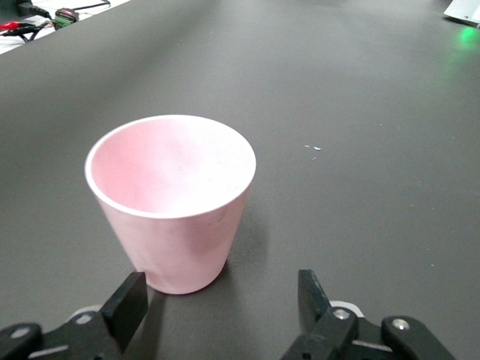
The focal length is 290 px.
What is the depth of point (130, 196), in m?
0.164
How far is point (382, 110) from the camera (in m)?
0.381
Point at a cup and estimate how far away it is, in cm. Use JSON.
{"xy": [175, 199], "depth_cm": 19.2}
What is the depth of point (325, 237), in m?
0.212
